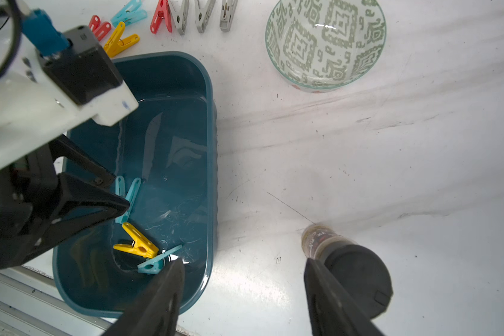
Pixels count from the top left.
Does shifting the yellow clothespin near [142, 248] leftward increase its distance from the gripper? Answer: Yes.
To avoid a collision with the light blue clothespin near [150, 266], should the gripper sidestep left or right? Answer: Right.
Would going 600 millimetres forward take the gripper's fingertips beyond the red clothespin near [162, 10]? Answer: Yes.
